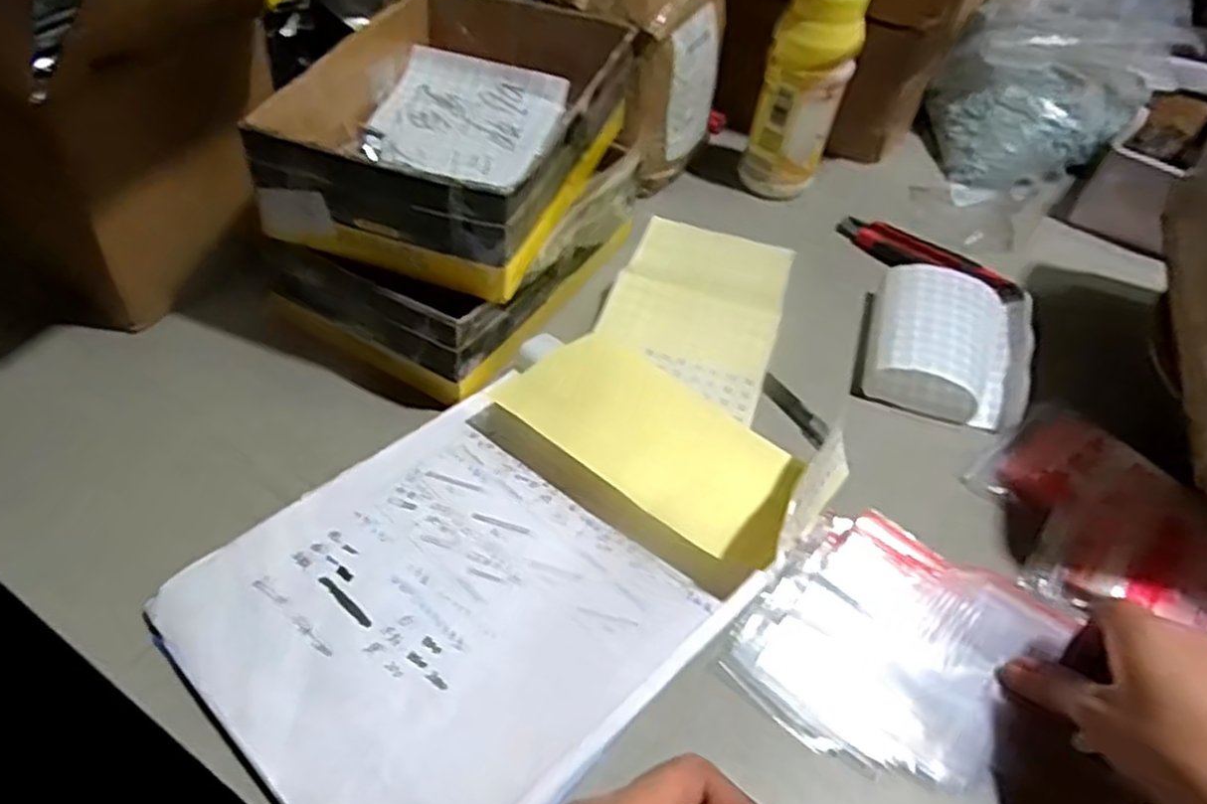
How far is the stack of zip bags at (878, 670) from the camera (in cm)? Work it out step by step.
Endpoints: (723, 646), (993, 786)
Physical size ≈ 16.4 cm
Apparent size = √((993 - 723)² + (786 - 646)²) = 304 px
Focal length ≈ 770 px
Depth = focal length · physical size / apparent size = 770 · 16.4 / 304 = 41.5 cm
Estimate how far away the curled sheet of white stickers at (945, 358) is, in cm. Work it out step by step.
Endpoints: (866, 328), (1031, 365)
Physical size ≈ 12.2 cm
Apparent size = √((1031 - 866)² + (365 - 328)²) = 169 px
Depth = focal length · physical size / apparent size = 770 · 12.2 / 169 = 55.6 cm
